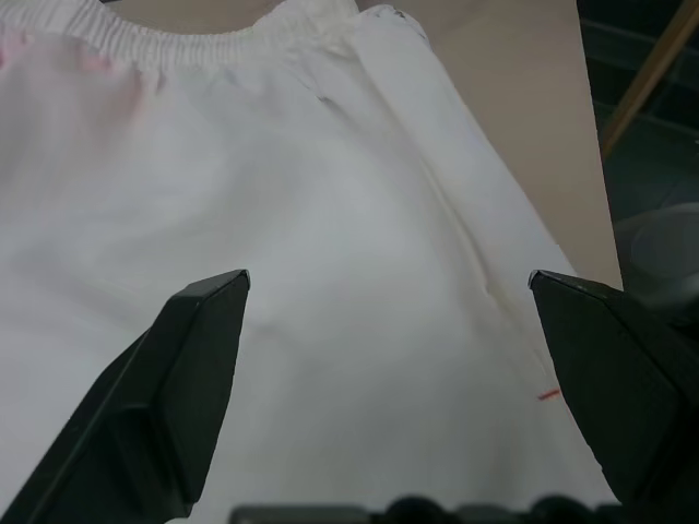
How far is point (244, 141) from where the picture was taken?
Roughly 20.6 cm.
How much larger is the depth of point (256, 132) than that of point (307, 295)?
Roughly 4.4 cm.
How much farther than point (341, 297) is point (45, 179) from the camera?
Roughly 2.9 cm.
